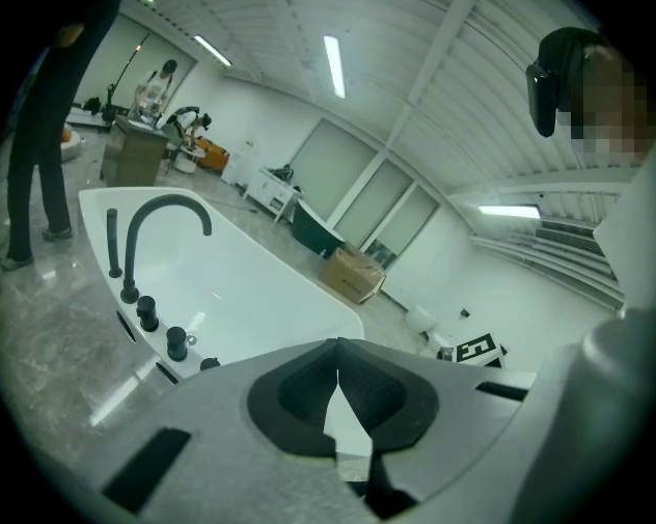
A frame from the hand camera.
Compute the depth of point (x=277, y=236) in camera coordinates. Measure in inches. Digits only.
104.3
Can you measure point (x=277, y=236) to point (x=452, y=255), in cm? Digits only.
399.8
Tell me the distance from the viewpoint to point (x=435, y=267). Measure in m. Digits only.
3.393
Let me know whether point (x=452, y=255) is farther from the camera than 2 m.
Yes
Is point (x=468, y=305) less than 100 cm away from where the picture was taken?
No
